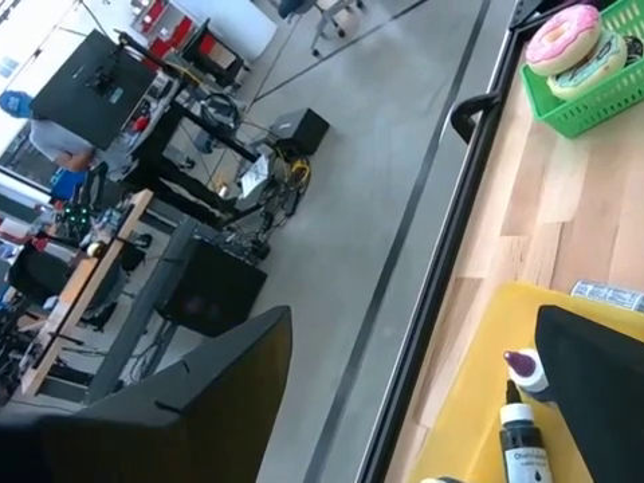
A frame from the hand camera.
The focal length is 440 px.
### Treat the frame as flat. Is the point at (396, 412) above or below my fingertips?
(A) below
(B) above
A

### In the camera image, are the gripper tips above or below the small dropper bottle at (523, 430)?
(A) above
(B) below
A

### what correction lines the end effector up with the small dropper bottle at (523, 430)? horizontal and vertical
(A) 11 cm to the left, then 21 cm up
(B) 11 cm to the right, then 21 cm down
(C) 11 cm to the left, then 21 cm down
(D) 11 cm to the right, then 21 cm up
B

